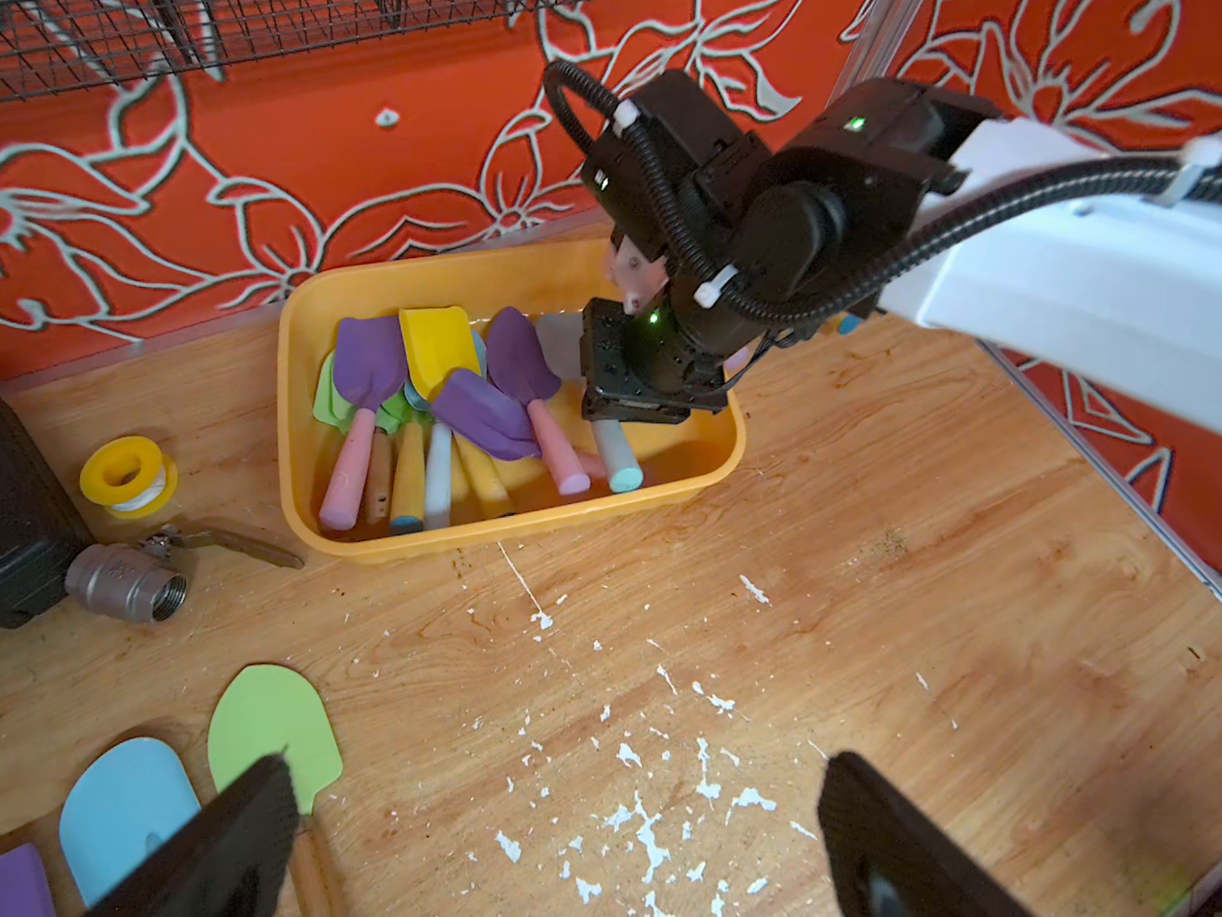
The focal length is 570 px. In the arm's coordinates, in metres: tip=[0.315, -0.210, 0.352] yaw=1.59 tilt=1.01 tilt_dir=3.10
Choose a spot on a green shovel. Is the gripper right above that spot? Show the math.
Green shovel: pixel (269, 726)
Going straight down, the gripper lands at: (512, 812)
Error right in the picture ~ -0.168 m
Error up in the picture ~ 0.048 m
Picture right, in the arm's axes = (cos(yaw), sin(yaw)) = (cos(1.59), sin(1.59)) = (-0.019, 1.000)
Picture up, in the arm's axes = (-sin(yaw), cos(yaw)) = (-1.000, -0.019)
Move = error right * picture right + error up * picture up = -0.168 * (-0.019, 1.000) + 0.048 * (-1.000, -0.019) = (-0.045, -0.169) m
Target = tip + move = (0.315, -0.210) + (-0.045, -0.169) = (0.270, -0.379) m
Distance to move = sqrt((-0.045)**2 + (-0.169)**2) = 0.175 m
Lined up (within 0.02 m)? 0.175 >= 0.02, so no
